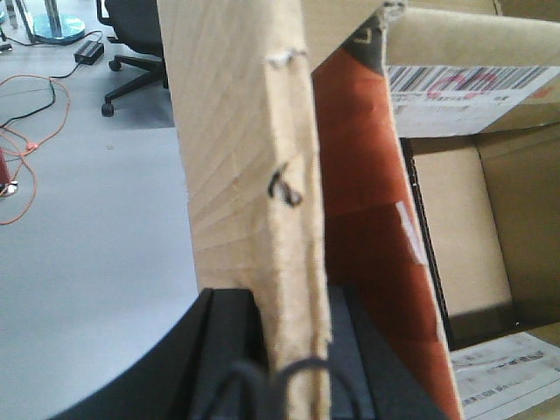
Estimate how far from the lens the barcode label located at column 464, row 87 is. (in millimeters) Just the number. 235
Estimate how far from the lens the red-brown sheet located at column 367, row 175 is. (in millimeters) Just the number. 149
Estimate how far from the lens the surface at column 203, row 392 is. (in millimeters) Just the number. 73
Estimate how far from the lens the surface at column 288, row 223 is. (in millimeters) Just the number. 89
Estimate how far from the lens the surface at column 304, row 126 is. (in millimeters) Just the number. 92
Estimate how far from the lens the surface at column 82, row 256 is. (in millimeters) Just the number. 1079
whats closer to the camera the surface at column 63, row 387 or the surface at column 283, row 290 surface at column 283, row 290
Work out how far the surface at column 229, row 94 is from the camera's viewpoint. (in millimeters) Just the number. 118
